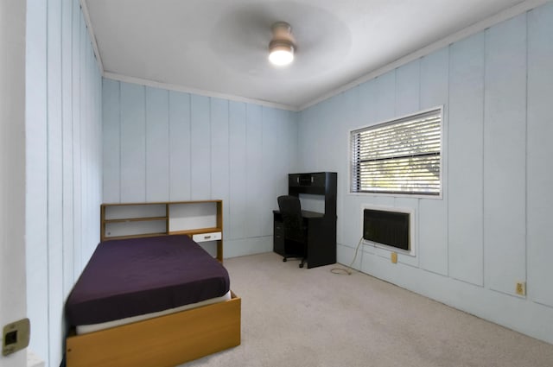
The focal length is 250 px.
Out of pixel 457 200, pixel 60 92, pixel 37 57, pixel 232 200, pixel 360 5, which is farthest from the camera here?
pixel 232 200

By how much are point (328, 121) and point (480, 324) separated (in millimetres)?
3087

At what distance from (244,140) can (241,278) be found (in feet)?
7.44

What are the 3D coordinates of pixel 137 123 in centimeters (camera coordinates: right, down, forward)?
(-196, -86, 349)

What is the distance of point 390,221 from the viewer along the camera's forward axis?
9.86ft

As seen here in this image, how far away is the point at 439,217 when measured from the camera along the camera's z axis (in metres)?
2.57

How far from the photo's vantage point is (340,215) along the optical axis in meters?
3.79

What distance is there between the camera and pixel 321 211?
13.2 ft

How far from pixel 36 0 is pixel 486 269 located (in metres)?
3.49

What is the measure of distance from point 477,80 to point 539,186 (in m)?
1.06

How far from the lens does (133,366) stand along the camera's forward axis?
1518mm

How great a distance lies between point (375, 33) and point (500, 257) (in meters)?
2.34

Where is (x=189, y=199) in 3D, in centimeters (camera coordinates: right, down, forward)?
(-135, 26, 384)

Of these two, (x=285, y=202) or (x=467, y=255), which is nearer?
(x=467, y=255)

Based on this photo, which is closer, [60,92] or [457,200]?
[60,92]

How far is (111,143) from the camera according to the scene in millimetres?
3346

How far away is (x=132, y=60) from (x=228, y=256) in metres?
3.07

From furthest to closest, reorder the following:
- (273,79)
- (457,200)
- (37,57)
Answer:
(273,79) → (457,200) → (37,57)

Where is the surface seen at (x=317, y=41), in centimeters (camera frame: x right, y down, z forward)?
(42, -146, 252)

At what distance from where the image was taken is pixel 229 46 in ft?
8.67

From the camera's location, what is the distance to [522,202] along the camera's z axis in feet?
6.61

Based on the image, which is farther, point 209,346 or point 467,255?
point 467,255

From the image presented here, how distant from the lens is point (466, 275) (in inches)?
92.2
